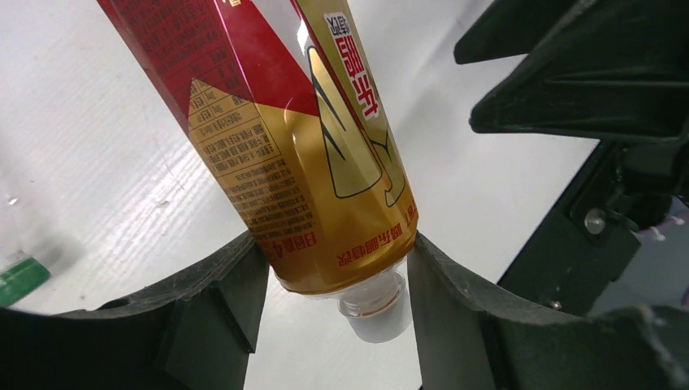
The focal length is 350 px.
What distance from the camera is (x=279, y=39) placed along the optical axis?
9.3cm

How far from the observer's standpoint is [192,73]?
96mm

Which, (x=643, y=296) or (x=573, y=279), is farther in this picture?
(x=643, y=296)

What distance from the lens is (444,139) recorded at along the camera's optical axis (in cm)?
33.8

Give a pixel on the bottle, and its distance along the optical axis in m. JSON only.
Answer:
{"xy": [309, 146], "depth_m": 0.102}

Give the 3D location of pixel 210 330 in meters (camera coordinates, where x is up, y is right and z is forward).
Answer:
(-0.032, -0.034, 0.085)

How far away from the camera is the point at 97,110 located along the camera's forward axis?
0.829ft

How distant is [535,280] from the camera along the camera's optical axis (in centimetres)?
38.9

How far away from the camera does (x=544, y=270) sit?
0.391m

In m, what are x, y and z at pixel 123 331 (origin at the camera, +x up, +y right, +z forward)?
(-0.020, -0.035, 0.053)

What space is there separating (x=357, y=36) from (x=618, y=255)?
46.3 centimetres

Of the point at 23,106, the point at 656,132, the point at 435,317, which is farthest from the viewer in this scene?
the point at 23,106

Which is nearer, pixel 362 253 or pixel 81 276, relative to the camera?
pixel 362 253

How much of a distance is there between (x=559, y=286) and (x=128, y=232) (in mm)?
435

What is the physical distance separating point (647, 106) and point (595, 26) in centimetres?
4.1

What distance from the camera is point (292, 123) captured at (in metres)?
0.099

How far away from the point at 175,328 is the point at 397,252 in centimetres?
7.3

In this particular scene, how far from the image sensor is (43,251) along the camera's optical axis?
25.2 centimetres
